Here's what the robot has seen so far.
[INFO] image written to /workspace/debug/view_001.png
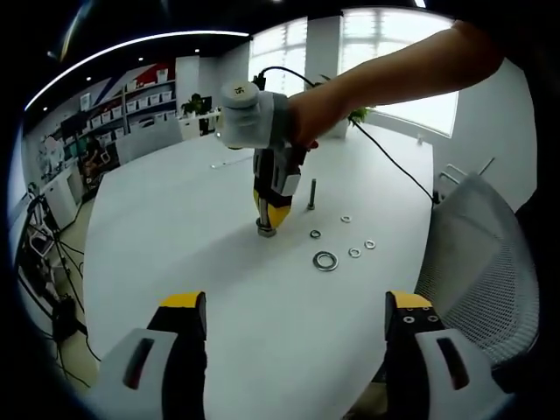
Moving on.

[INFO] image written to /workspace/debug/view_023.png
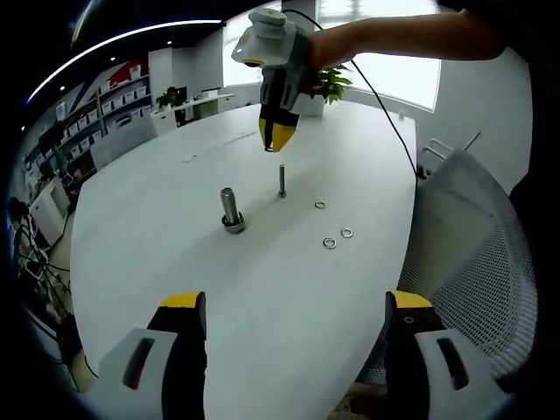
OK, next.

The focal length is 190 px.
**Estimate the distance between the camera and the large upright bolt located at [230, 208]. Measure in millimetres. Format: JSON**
{"answer_mm": 246}

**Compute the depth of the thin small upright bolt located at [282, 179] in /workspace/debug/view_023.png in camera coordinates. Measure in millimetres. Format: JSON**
{"answer_mm": 318}

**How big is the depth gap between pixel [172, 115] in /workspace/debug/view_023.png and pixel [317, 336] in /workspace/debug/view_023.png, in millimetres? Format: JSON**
{"answer_mm": 1727}

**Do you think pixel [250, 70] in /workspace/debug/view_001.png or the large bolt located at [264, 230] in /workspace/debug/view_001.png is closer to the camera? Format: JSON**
{"answer": "large bolt located at [264, 230] in /workspace/debug/view_001.png"}

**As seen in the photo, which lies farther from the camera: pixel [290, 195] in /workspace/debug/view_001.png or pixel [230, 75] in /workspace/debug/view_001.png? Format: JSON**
{"answer": "pixel [230, 75] in /workspace/debug/view_001.png"}

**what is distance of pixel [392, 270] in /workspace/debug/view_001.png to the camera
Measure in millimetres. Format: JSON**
{"answer_mm": 237}

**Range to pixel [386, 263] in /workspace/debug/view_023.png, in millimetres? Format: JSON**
{"answer_mm": 228}

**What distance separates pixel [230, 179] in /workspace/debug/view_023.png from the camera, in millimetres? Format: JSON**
{"answer_mm": 385}

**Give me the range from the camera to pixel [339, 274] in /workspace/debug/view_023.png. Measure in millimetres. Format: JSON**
{"answer_mm": 217}

